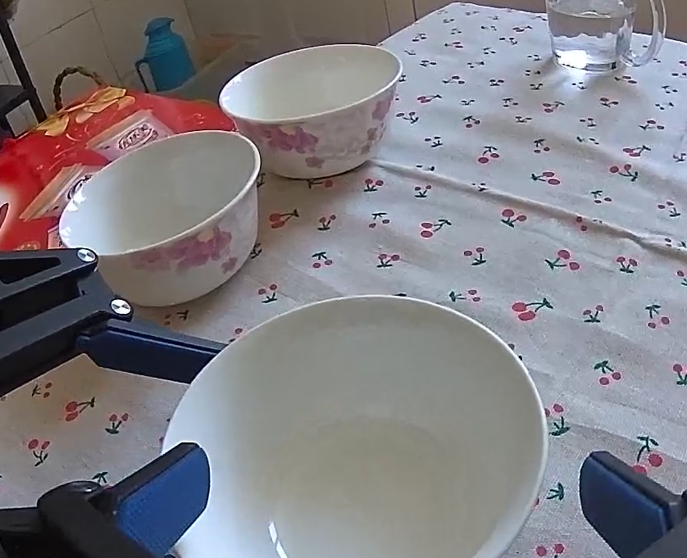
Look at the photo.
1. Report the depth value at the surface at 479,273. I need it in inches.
Roughly 11.2 inches from the viewpoint.
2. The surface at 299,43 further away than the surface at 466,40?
yes
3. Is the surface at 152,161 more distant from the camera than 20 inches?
no
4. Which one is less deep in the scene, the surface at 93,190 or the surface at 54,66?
The surface at 93,190 is closer to the camera.
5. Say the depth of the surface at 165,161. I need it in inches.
Looks like 13.2 inches.
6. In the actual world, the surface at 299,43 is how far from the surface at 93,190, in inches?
Somewhere around 57.9 inches.
